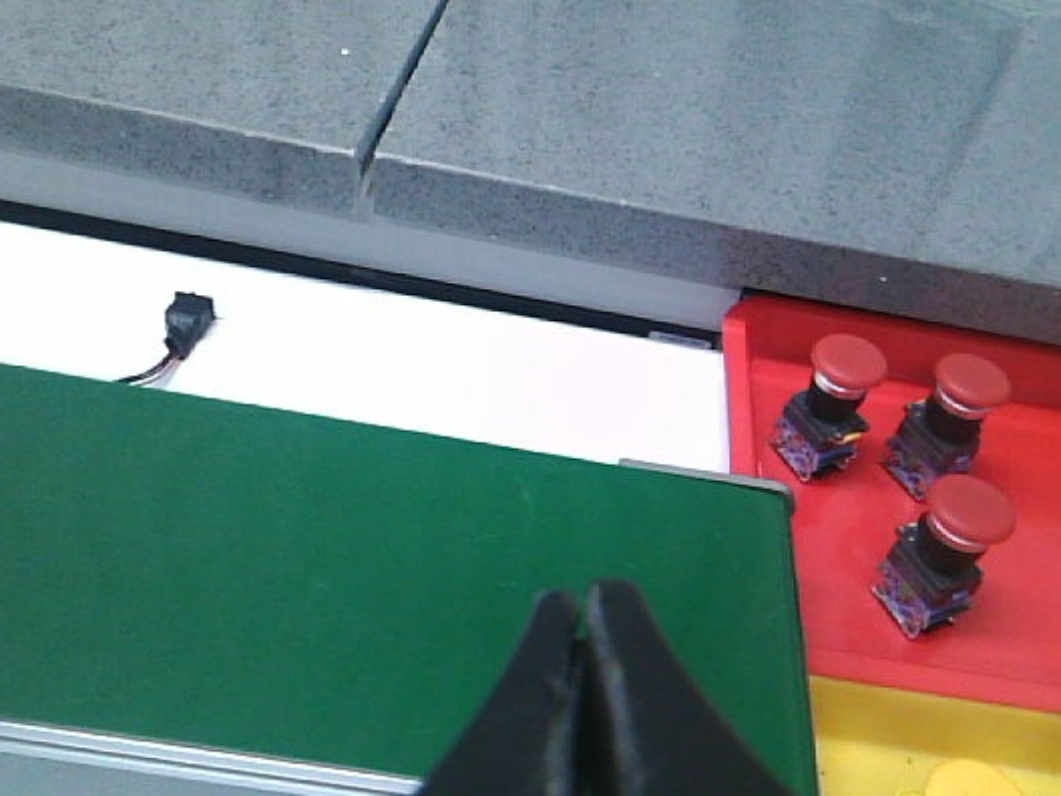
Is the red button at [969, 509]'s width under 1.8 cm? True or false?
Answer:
False.
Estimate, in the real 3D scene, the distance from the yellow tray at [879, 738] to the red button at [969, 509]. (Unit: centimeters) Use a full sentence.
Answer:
The direct distance between the yellow tray at [879, 738] and the red button at [969, 509] works out to 10.5 cm.
